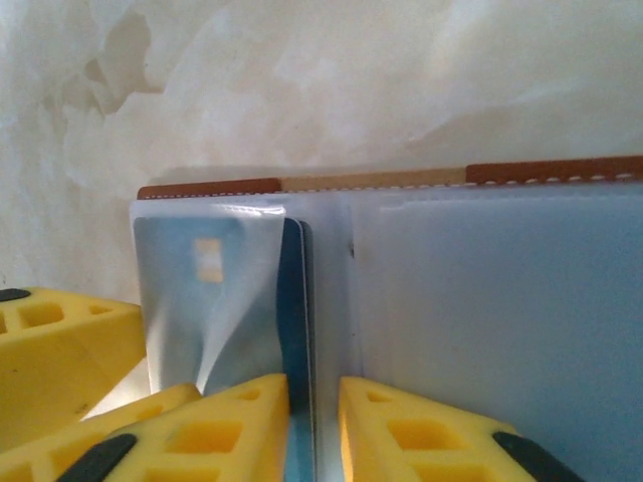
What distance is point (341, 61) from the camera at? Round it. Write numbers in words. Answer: eight centimetres
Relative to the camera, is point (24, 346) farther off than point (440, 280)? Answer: yes
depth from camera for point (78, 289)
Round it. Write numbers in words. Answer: seventeen centimetres
